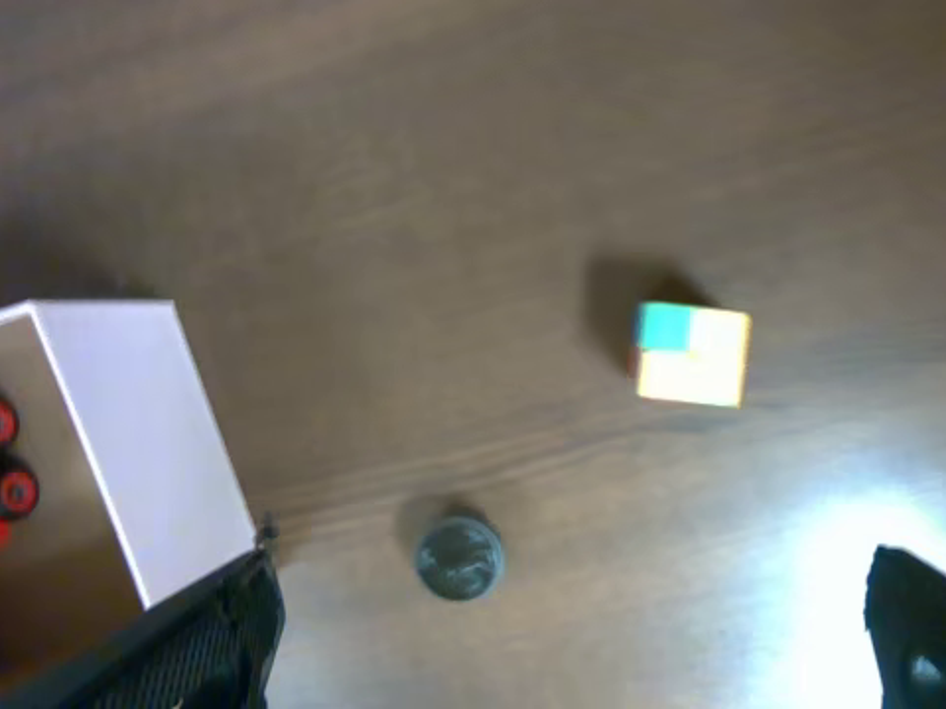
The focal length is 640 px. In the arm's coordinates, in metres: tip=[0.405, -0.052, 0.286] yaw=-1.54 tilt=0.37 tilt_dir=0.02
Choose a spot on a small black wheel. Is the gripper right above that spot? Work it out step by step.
Small black wheel: at (8, 481)
Going straight down, the gripper lands at: (559, 380)
Offset right in the image ≈ -0.325 m
Offset up in the image ≈ -0.059 m
Image right, in the arm's axes = (cos(yaw), sin(yaw)) = (cos(-1.54), sin(-1.54)) = (0.031, -1.000)
Image up, in the arm's axes = (-sin(yaw), cos(yaw)) = (1.000, 0.031)
Move = offset right * image right + offset up * image up = -0.325 * (0.031, -1.000) + (-0.059) * (1.000, 0.031) = (-0.069, 0.323) m
Goal = tip + move = (0.405, -0.052) + (-0.069, 0.323) = (0.336, 0.271) m
Distance to move = sqrt((-0.069)^2 + 0.323^2) = 0.330 m
Lined up (within 0.02 m)? 0.330 >= 0.02, so no
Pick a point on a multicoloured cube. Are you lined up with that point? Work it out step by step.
Multicoloured cube: at (692, 337)
Going straight down, the gripper lands at: (559, 380)
Offset right in the image ≈ 0.070 m
Offset up in the image ≈ 0.028 m
Image right, in the arm's axes = (cos(yaw), sin(yaw)) = (cos(-1.54), sin(-1.54)) = (0.031, -1.000)
Image up, in the arm's axes = (-sin(yaw), cos(yaw)) = (1.000, 0.031)
Move = offset right * image right + offset up * image up = 0.070 * (0.031, -1.000) + 0.028 * (1.000, 0.031) = (0.030, -0.069) m
Goal = tip + move = (0.405, -0.052) + (0.030, -0.069) = (0.435, -0.121) m
Distance to move = sqrt(0.030^2 + (-0.069)^2) = 0.075 m
Lined up (within 0.02 m)? 0.075 >= 0.02, so no
